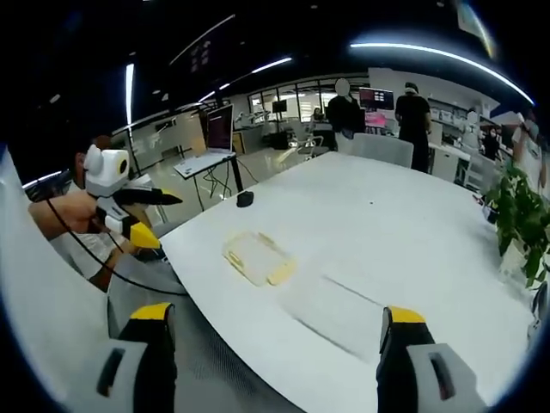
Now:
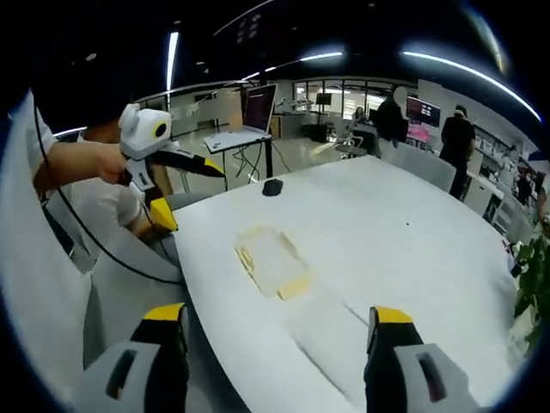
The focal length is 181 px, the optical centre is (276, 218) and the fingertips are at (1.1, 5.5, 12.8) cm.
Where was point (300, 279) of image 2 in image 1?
[283, 266]
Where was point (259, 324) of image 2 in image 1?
[257, 309]
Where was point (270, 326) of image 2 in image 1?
[266, 308]
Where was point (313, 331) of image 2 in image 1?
[304, 304]
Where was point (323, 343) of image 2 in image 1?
[316, 311]
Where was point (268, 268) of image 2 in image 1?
[256, 263]
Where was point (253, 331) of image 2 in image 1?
[254, 316]
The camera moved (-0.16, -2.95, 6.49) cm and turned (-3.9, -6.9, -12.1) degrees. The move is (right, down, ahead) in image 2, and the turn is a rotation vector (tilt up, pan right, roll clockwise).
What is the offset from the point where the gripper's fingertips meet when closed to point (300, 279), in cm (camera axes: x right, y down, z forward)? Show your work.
Match in image 1: (283, 266)
Lens distortion: too large to triangulate
Depth: about 32.9 cm
Right of the camera: about 4.6 cm
Down from the camera: about 11.7 cm
From the fingertips = (right, down, depth) - fingertips = (4.6, 11.7, 32.9) - (1.1, 5.5, 12.8) = (3.5, 6.2, 20.1) cm
If I closed now, would that point be between the fingertips? no
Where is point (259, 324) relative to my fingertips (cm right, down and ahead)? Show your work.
Match in image 1: (257, 309)
Lens distortion: too large to triangulate
Depth: about 25.7 cm
Right of the camera: about -2.7 cm
Down from the camera: about 17.2 cm
From the fingertips = (right, down, depth) - fingertips = (-2.7, 17.2, 25.7) - (1.1, 5.5, 12.8) = (-3.8, 11.7, 12.9) cm
If I closed now, would that point be between the fingertips? no
